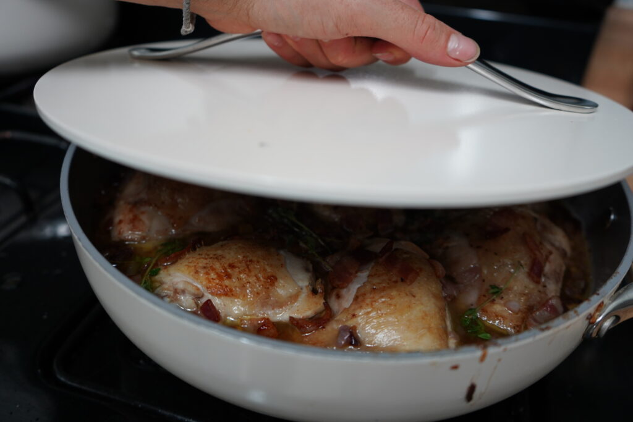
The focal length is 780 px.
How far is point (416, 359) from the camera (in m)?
0.332
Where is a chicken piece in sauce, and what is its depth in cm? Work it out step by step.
Pixel: (242, 282)
Edges: (154, 277), (322, 290)
Size in pixels = sqrt((322 - 154)^2 + (290 - 277)^2) = 169 px
Real size: about 8.8 cm
Depth = focal length * real size / size in pixels = 780 * 8.8 / 169 = 40.6 cm
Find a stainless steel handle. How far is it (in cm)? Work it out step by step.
Pixel: (473, 67)
Edges: (131, 48), (597, 105)
Size in pixels = sqrt((597 - 131)^2 + (105 - 48)^2) = 469 px
Real size: about 25.4 cm
Depth = focal length * real size / size in pixels = 780 * 25.4 / 469 = 42.2 cm
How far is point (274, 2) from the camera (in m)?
0.405
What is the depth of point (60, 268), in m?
0.511
